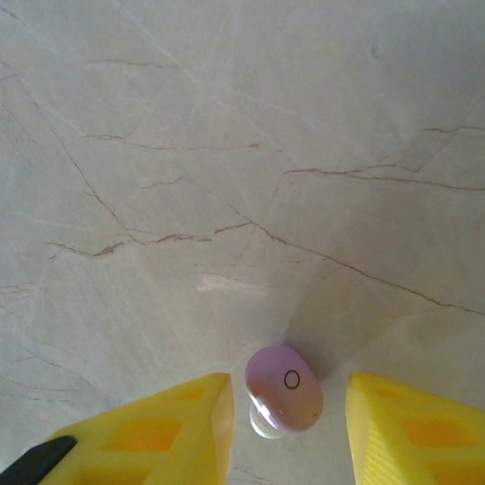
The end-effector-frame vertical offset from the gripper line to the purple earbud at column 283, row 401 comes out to 0.2 cm down.
